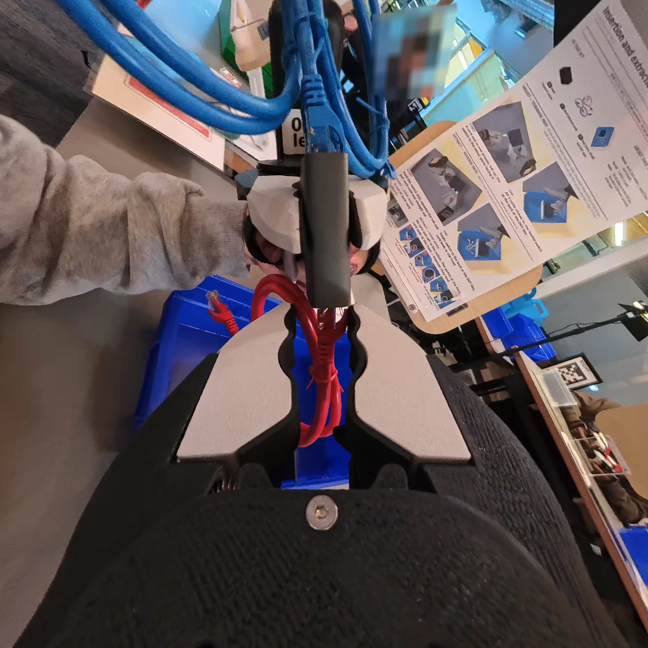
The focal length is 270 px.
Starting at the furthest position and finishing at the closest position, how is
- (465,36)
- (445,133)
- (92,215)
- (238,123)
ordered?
1. (465,36)
2. (445,133)
3. (92,215)
4. (238,123)

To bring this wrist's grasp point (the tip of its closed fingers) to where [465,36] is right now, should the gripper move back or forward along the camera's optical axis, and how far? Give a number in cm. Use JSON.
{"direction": "forward", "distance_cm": 463.5}

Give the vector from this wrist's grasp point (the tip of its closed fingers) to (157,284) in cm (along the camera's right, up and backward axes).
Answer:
(-16.1, 3.0, -11.9)

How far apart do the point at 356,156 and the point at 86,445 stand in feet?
1.049

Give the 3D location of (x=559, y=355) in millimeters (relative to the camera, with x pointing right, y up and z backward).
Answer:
(2623, -356, -3034)

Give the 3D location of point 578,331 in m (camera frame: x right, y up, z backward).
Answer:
(1.201, -0.034, -1.282)

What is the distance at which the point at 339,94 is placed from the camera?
100 millimetres

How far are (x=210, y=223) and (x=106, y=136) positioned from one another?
325 mm

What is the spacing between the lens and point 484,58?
15.422 feet

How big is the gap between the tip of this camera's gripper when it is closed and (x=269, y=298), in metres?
0.214

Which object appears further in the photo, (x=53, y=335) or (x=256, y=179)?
(x=53, y=335)

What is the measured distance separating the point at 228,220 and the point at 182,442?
215 millimetres

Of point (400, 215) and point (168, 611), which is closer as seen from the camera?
point (168, 611)

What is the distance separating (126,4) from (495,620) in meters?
0.135

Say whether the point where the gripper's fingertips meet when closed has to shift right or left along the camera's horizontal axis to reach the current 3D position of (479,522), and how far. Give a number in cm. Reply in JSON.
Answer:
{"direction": "right", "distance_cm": 2.9}

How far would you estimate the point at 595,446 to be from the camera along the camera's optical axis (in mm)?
1250

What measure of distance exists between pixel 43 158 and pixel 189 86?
14.25 inches

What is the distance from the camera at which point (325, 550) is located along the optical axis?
0.045 meters

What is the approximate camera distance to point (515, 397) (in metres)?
1.475

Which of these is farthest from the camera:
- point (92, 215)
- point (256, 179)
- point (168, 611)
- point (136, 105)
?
point (136, 105)

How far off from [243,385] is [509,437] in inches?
2.85

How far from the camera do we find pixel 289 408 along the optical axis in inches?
2.93

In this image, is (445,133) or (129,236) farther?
(445,133)

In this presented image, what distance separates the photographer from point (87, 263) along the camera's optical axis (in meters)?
0.233

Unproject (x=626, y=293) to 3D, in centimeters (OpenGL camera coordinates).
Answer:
(320.7, 32.4, -288.5)

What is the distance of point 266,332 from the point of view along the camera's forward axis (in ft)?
0.344

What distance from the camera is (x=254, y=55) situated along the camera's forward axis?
461mm
